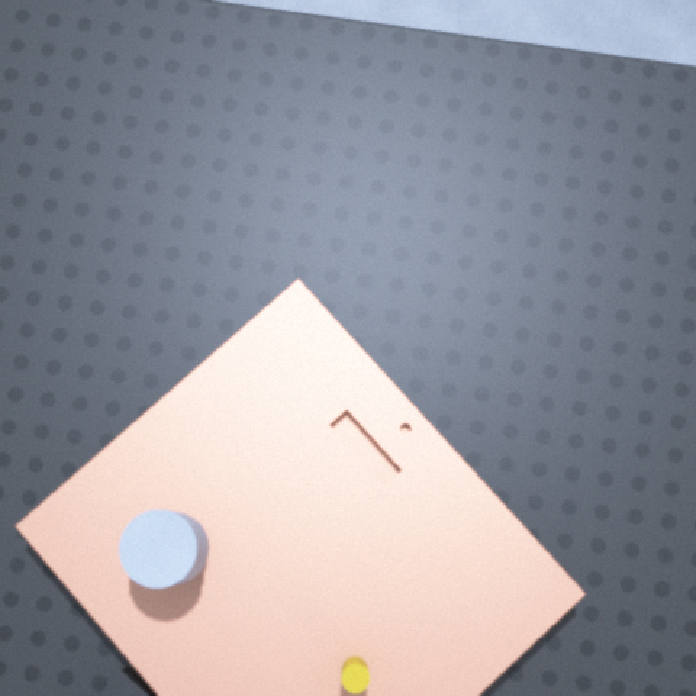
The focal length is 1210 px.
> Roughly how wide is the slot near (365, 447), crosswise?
1.0 cm.
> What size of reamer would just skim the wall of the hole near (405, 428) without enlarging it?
0.5 cm.
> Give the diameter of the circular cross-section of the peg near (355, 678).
1.1 cm.
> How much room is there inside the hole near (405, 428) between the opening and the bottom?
0.6 cm.
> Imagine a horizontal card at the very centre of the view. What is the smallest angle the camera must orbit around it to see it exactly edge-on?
81°.
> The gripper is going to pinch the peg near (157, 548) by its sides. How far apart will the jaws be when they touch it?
3.0 cm.
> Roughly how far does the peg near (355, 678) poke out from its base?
3.1 cm.
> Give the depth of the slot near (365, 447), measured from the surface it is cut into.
0.8 cm.
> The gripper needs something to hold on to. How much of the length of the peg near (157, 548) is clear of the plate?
4.4 cm.
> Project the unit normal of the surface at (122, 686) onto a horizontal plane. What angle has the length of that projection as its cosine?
89°.
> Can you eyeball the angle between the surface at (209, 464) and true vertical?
90°.
